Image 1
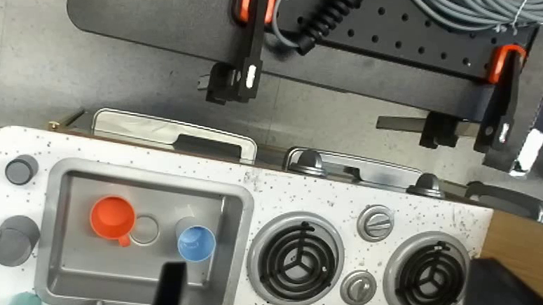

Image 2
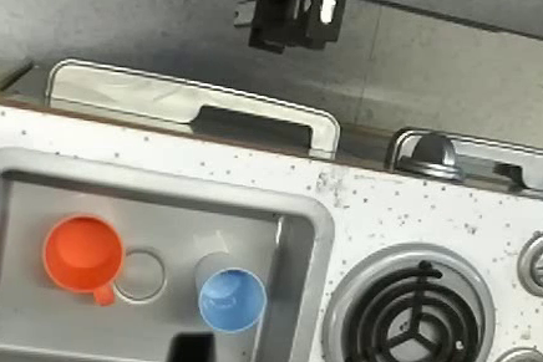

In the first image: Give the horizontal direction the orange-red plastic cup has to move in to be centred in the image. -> right
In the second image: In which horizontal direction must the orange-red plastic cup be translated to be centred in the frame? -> right
